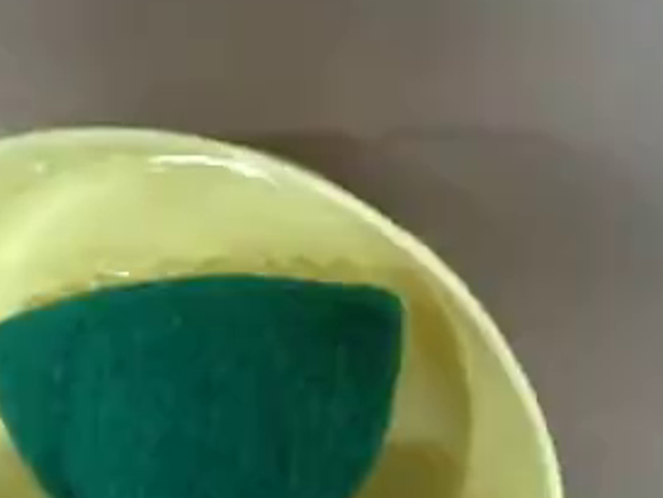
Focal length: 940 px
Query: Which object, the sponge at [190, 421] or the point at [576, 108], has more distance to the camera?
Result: point at [576, 108]
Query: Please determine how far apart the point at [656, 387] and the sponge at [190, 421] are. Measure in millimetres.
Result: 88
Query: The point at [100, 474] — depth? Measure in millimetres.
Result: 124
